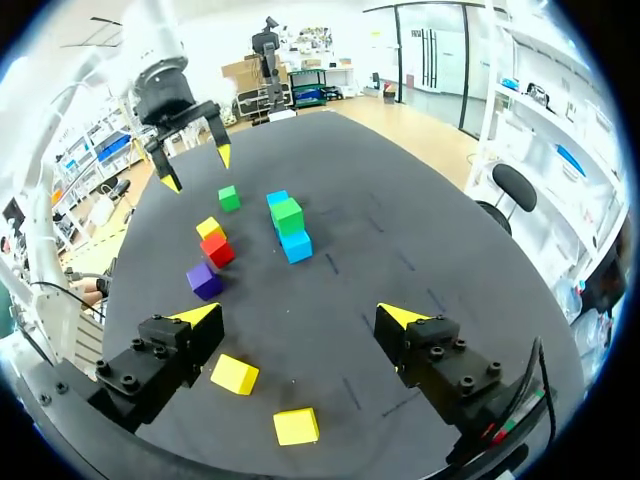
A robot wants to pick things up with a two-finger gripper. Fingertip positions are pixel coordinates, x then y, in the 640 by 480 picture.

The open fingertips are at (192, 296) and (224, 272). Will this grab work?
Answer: Yes

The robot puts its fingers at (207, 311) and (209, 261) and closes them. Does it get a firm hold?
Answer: No

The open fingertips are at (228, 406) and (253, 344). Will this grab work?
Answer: Yes

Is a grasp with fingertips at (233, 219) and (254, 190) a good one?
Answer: No

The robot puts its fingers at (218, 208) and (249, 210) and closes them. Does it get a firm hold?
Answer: No

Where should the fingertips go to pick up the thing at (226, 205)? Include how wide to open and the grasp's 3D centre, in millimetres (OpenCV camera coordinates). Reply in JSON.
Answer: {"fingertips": [[217, 207], [244, 197]], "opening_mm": 51, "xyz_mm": [-130, -53, 350]}

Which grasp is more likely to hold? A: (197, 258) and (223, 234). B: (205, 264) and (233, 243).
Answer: B

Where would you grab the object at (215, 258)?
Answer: [[205, 265], [234, 243]]

